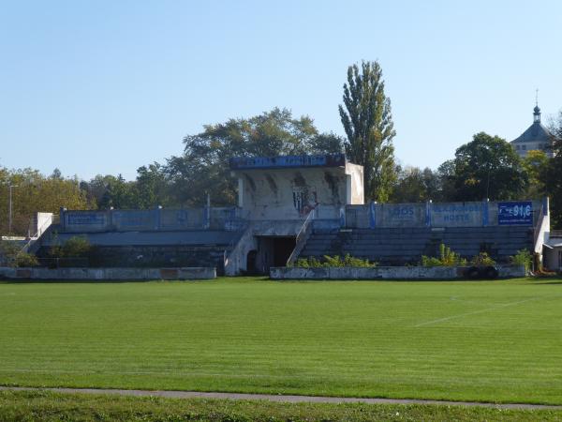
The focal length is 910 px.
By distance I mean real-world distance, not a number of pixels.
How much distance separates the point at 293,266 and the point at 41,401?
41287mm

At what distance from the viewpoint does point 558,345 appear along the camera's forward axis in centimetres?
1756

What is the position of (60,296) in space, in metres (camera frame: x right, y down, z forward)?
(-9.30, 3.62, 38.25)

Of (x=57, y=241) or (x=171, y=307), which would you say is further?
(x=57, y=241)

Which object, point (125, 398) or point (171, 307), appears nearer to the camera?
point (125, 398)

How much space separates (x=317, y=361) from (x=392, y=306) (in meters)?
12.6

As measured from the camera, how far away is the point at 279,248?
7100cm

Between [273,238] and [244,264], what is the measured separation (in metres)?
5.99

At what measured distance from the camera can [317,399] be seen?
13.2m

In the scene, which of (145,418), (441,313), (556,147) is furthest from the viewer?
(556,147)

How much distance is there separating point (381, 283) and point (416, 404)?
112 ft

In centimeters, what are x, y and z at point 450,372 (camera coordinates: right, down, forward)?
(277, 264, 1484)

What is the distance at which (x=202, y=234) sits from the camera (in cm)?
6944

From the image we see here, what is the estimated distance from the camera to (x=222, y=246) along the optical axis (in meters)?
65.5

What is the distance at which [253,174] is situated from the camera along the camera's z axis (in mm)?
72250

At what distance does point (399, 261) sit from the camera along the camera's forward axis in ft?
193

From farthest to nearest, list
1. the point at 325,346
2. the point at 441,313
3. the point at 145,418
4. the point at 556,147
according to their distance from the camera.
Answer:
1. the point at 556,147
2. the point at 441,313
3. the point at 325,346
4. the point at 145,418

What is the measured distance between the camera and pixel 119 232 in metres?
73.5

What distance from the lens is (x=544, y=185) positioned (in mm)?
77875

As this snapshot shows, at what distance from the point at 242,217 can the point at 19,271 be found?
19.0 metres

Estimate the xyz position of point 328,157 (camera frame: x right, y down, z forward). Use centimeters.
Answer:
(358, -408, 6869)

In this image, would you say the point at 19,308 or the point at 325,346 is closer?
the point at 325,346

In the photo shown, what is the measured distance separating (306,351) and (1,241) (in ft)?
178
